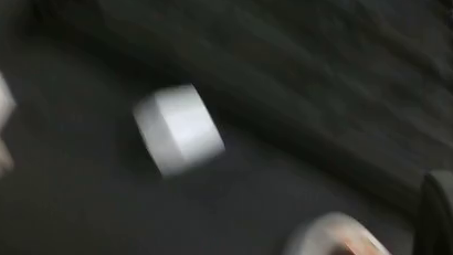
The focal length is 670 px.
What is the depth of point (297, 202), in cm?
48.6
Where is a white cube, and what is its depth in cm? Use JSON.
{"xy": [176, 125], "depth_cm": 42.3}
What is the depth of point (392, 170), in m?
0.544
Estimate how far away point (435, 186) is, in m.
0.107
